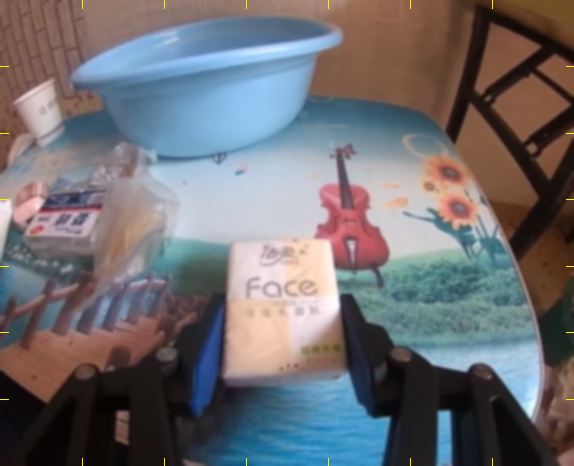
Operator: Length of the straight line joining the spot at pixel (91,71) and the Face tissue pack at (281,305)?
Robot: 275mm.
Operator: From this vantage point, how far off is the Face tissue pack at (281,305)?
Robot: 109mm.
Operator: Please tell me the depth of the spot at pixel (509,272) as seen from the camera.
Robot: 149mm.
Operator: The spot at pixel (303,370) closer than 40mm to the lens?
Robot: No.
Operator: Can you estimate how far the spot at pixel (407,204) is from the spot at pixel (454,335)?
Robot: 100mm.
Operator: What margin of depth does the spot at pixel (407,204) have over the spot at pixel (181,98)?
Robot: 28mm.
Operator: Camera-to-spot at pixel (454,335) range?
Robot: 126mm.
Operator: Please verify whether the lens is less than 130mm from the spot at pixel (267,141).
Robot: No.
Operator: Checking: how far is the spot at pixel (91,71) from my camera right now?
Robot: 194mm.
